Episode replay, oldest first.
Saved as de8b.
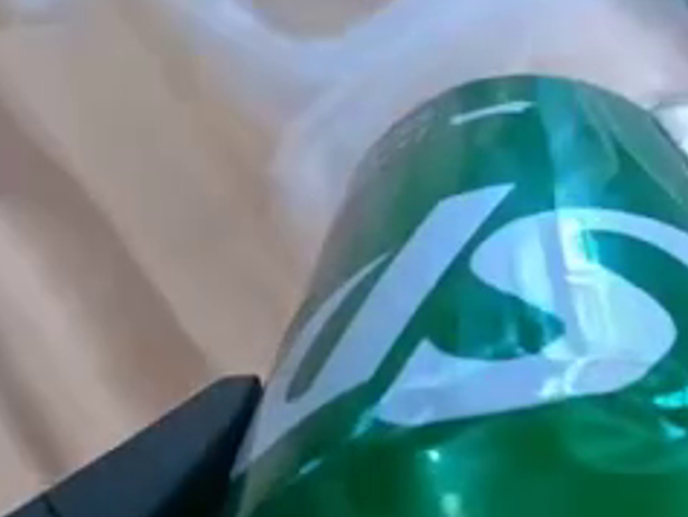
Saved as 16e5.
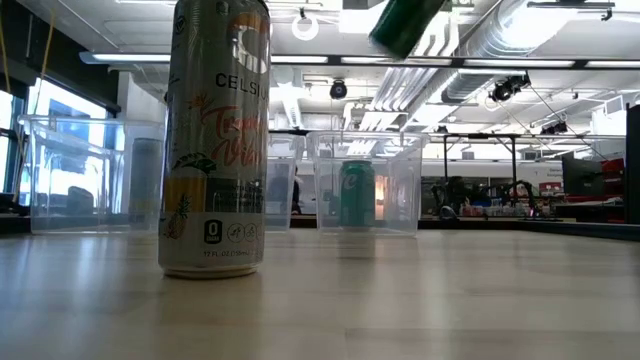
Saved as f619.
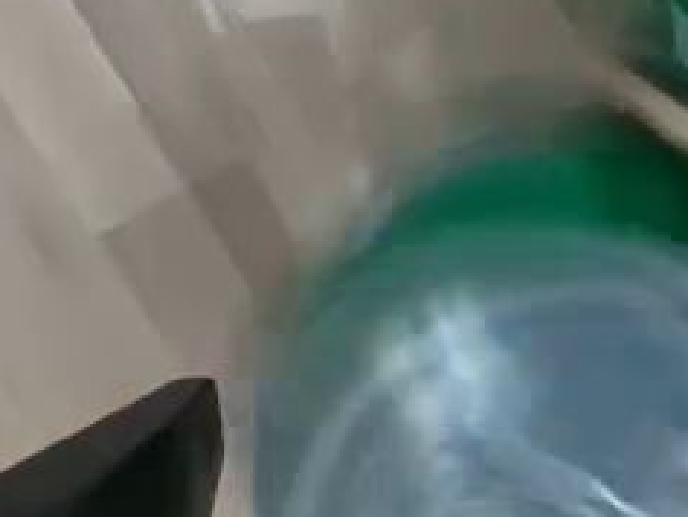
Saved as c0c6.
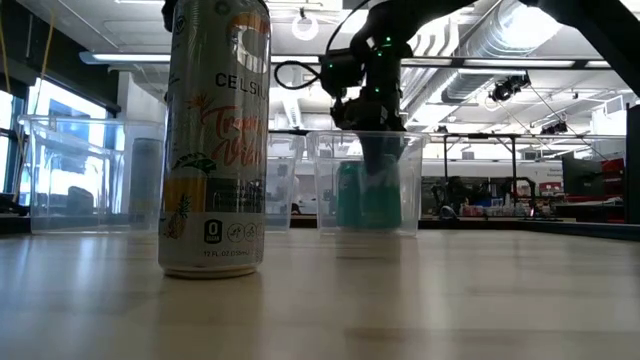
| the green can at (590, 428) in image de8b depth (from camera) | 6 centimetres |
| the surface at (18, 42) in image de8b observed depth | 51 centimetres |
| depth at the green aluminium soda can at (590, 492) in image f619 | 8 centimetres |
